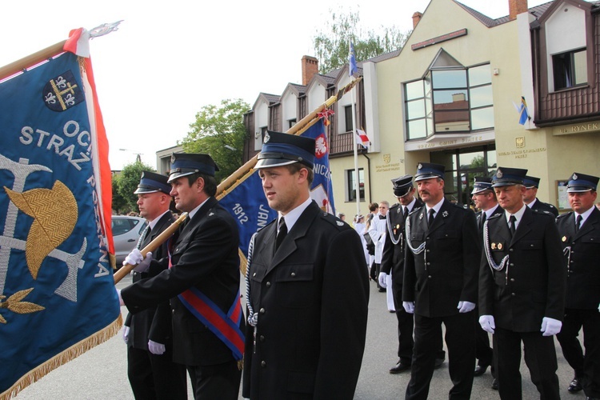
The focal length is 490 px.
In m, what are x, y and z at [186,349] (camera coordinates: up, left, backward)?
(-1.00, 0.76, -3.27)

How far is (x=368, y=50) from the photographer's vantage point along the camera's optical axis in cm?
3822

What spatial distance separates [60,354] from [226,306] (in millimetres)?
1048

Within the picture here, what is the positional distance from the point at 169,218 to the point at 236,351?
1555 mm

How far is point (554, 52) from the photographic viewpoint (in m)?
17.9

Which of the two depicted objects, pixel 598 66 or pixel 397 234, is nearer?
pixel 397 234

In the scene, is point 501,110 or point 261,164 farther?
point 501,110

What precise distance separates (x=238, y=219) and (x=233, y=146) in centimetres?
2659

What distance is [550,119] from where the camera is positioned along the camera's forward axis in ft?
57.8

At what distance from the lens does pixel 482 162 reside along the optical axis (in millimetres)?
21484

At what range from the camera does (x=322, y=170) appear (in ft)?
19.8

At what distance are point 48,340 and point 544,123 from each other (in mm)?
18617

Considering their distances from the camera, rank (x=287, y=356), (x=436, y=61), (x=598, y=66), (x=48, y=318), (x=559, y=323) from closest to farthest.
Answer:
(x=287, y=356), (x=48, y=318), (x=559, y=323), (x=598, y=66), (x=436, y=61)

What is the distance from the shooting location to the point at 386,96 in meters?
23.5

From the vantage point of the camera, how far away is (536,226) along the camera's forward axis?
13.6ft

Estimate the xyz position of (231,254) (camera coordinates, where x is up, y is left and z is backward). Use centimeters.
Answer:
(-39, 48, -345)

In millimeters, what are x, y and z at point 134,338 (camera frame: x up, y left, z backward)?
(-1073, 1277, -3770)

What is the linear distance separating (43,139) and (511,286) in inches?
147

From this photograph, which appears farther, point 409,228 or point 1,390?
point 409,228

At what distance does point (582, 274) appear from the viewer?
5188mm

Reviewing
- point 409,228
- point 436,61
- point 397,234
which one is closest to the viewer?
point 409,228

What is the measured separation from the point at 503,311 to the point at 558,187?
1556 centimetres

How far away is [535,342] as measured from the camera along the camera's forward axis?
156 inches
